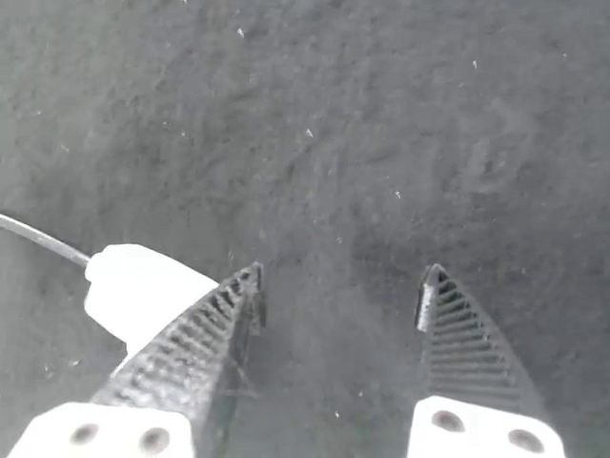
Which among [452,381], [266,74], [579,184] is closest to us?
[452,381]

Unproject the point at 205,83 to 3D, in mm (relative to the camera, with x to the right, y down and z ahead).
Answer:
(-36, -52, 164)

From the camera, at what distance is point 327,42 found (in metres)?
0.153

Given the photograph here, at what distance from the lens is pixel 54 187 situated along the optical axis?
7.05 inches

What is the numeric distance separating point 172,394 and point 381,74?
0.118m

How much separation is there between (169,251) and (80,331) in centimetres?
5.1

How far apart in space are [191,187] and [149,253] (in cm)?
3.0

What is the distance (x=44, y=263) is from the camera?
180 millimetres

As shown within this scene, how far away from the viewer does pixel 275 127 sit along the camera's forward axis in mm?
157

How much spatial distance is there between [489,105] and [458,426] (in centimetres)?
10.3

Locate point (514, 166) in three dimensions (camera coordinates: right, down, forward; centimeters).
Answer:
(6.8, -1.8, 13.8)

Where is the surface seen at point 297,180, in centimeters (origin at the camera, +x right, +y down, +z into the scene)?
(-0.1, -1.5, 15.5)

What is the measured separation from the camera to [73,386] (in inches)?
6.96

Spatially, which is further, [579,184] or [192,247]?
[192,247]

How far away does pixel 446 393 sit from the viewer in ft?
0.279

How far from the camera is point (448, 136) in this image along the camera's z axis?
0.143 m

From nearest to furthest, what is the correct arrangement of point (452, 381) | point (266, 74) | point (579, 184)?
point (452, 381), point (579, 184), point (266, 74)

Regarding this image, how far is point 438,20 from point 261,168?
0.078 m

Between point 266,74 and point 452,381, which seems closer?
point 452,381

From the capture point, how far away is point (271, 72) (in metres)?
0.158

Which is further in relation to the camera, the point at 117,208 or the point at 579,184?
the point at 117,208

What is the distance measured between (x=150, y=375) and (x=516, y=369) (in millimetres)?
74

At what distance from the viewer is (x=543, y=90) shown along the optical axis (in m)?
0.136
